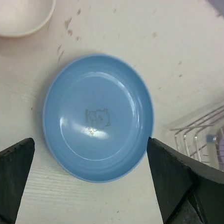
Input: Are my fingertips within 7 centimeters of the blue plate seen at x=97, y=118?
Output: no
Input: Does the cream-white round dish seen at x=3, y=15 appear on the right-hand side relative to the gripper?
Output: no
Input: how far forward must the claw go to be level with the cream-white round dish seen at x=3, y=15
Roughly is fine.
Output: approx. 19 centimeters
